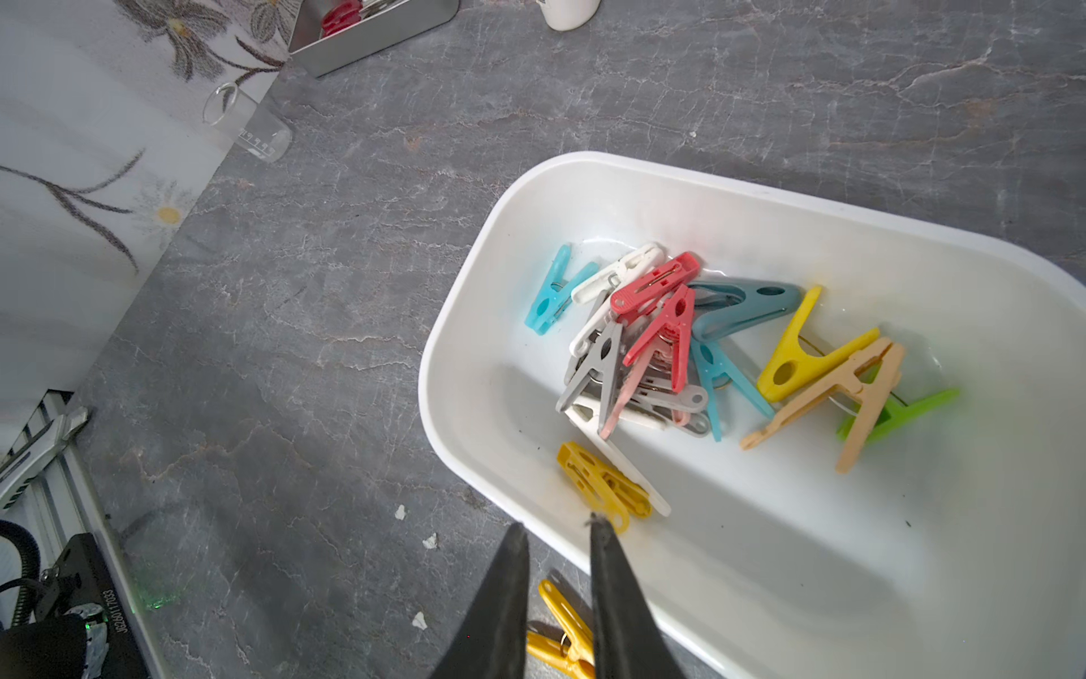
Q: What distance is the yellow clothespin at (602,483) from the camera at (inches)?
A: 7.6 inches
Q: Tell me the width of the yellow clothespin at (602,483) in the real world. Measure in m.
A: 0.023 meters
